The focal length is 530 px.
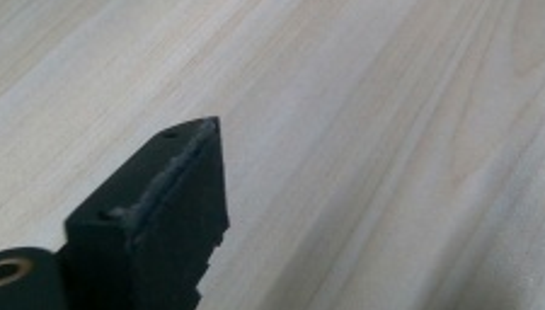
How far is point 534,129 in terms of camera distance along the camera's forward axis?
134 millimetres

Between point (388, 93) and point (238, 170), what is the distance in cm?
4.6

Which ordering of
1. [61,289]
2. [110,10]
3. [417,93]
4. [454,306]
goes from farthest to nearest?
[110,10] > [417,93] > [454,306] > [61,289]

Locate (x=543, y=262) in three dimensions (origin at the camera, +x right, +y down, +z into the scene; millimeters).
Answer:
(66, 27, 120)

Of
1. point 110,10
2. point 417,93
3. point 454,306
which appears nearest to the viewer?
point 454,306

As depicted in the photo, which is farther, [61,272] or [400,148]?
[400,148]

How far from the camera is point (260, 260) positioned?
0.431ft

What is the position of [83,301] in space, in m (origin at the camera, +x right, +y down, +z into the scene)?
(-0.023, 0.018, 0.072)

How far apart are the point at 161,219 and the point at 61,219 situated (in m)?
0.08

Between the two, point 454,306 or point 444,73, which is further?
point 444,73

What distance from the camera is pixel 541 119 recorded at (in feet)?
0.44

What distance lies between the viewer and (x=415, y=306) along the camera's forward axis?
0.12 metres

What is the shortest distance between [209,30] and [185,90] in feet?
0.07

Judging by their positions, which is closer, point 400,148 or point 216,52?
point 400,148

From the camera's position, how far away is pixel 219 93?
0.15 metres

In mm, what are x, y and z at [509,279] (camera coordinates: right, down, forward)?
(56, 30, 120)

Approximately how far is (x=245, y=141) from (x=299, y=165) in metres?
0.02

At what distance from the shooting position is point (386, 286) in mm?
124

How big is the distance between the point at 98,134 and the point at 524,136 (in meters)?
0.12

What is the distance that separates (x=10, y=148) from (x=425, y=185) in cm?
11.0

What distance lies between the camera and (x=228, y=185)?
0.14 metres

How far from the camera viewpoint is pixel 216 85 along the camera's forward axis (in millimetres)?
153

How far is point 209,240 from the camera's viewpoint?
3.58 inches
